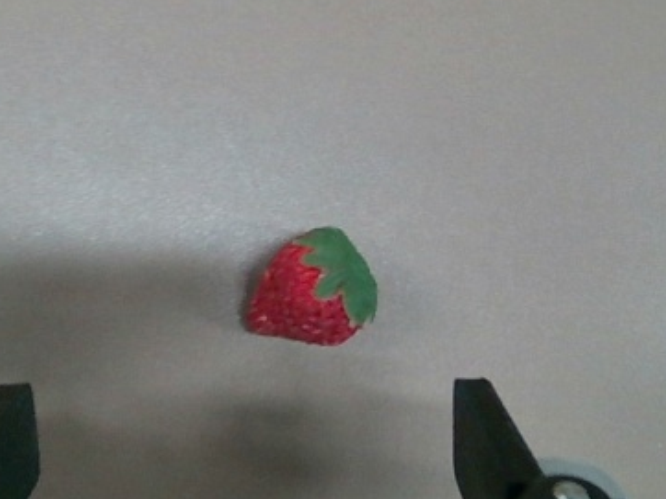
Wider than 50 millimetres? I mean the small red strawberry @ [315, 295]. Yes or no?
No
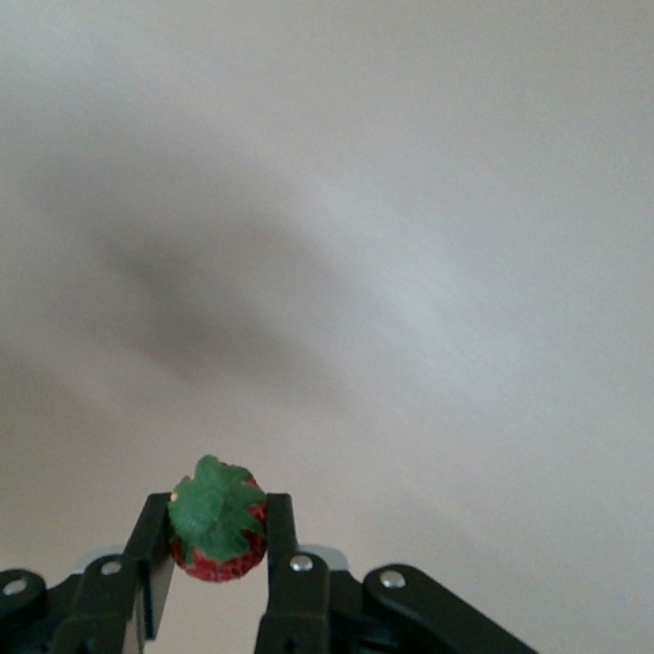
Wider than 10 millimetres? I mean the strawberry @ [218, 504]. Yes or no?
Yes
